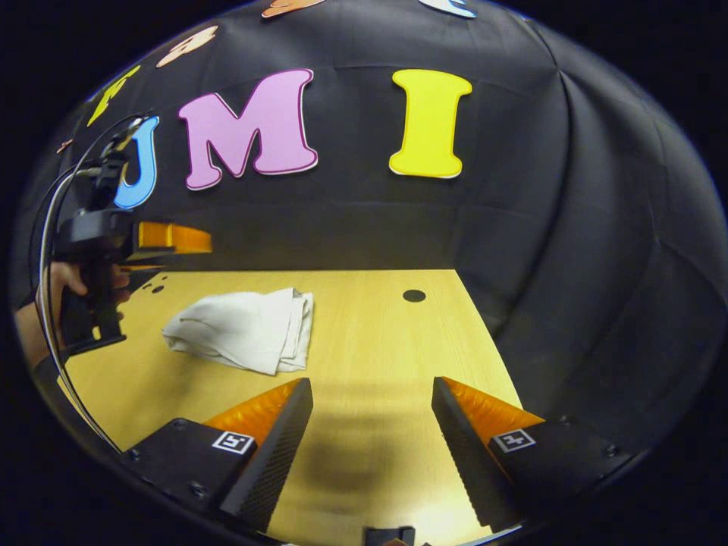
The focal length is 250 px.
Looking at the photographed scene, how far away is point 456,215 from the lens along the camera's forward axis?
58.8 centimetres

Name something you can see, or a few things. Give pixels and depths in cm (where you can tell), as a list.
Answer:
- cable [47,250]
- table [377,341]: 45.4 cm

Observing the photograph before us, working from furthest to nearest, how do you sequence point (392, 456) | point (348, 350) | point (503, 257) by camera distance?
point (503, 257)
point (348, 350)
point (392, 456)

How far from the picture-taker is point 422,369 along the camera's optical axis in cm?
38.1

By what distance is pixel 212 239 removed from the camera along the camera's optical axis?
0.638 m

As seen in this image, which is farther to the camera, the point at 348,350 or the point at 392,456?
the point at 348,350

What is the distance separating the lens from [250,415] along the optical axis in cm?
9.2

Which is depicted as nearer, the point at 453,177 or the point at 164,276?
the point at 453,177

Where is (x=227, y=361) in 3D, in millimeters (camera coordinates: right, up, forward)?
(-273, -196, 398)

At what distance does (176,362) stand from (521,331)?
0.954 m

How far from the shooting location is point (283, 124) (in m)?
0.428

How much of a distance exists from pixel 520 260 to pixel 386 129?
55.3 centimetres

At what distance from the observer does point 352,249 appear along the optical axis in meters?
0.665

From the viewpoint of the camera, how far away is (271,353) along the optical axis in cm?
40.8

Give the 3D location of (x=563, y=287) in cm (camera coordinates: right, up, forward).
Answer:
(53.6, -3.8, 48.9)

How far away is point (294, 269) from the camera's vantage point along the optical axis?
71.2 centimetres

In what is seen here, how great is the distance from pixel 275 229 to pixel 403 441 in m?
0.616

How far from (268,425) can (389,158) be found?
0.564m
